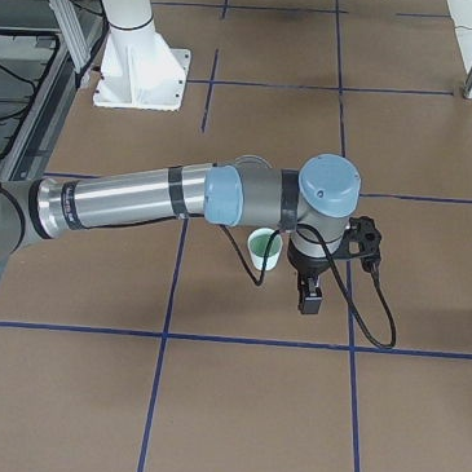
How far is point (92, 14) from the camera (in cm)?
132.4
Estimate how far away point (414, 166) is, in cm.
129.2
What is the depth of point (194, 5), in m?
1.708
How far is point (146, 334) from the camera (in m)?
1.021
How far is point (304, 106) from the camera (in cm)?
141.9
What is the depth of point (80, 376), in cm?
97.3
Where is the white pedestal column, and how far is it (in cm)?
(137, 67), 136.9 cm
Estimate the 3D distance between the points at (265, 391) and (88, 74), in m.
1.057
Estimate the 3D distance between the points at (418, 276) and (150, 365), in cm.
62.7
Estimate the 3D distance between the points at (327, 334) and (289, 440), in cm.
22.5
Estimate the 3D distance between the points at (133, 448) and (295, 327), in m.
0.392
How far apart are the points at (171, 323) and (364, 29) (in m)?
1.190
